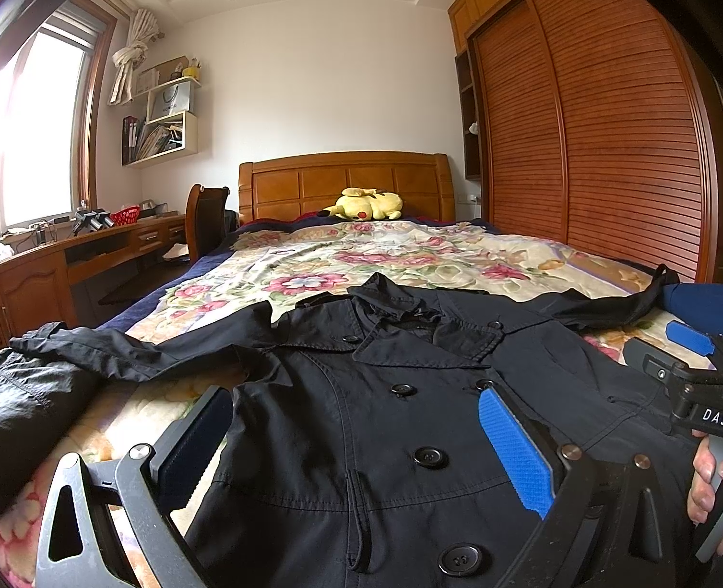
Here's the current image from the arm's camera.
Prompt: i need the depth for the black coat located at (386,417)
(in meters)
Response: 0.24

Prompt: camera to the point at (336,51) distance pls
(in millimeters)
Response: 1569

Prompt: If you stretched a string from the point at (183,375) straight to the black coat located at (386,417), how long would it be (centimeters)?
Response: 23

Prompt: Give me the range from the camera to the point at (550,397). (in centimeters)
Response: 23

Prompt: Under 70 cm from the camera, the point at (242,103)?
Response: no

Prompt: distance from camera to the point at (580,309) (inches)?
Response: 14

